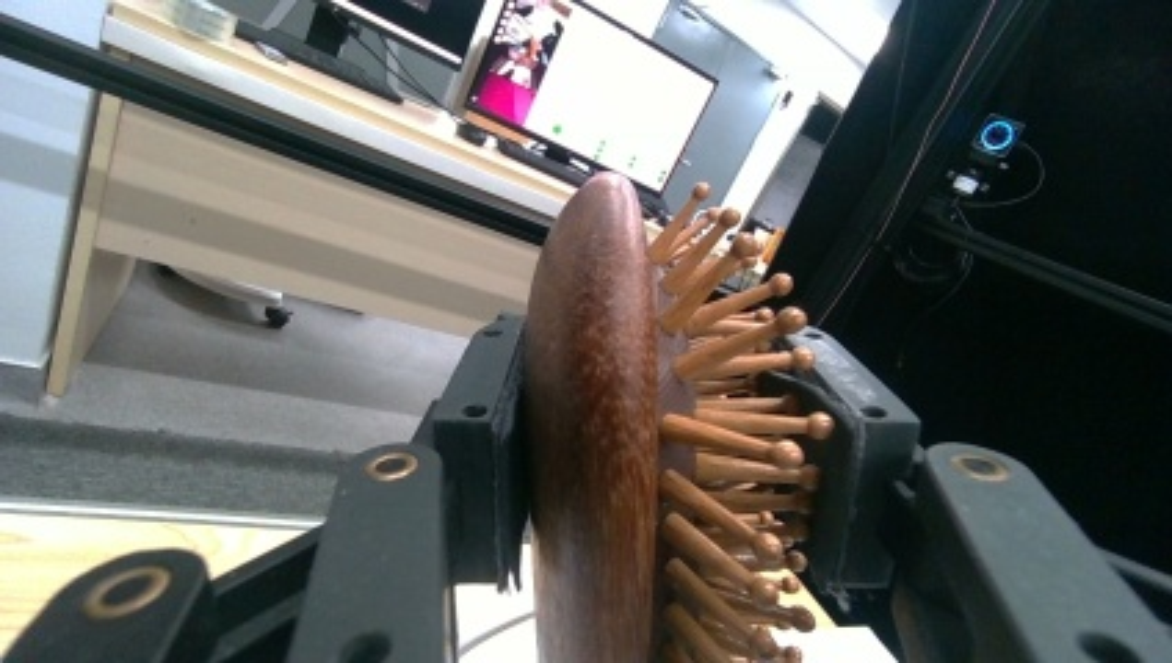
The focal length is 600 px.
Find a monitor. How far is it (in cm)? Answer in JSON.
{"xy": [579, 87], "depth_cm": 159.0}
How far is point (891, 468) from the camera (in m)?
0.079
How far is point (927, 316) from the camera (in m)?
1.352
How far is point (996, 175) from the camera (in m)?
1.252
